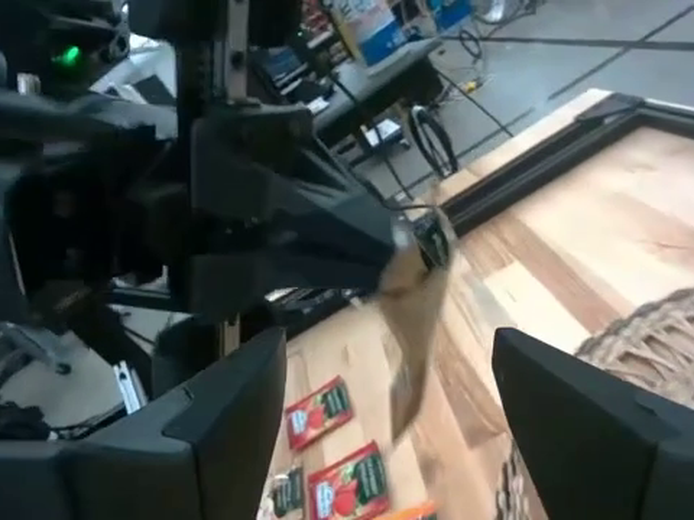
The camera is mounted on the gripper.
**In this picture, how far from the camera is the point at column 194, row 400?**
The point at column 194, row 400 sits about 7.0 centimeters away.

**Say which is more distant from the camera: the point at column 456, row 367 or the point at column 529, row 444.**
My answer is the point at column 456, row 367.

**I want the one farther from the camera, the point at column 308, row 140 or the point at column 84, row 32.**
The point at column 84, row 32 lies farther out.

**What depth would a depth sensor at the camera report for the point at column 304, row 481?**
I'd estimate 43.2 centimeters.

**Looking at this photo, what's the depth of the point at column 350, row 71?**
Close to 100.7 centimeters.

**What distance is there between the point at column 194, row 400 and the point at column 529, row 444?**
Approximately 6.3 centimeters.

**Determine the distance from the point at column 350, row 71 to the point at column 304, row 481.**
Roughly 84.0 centimeters in a straight line.

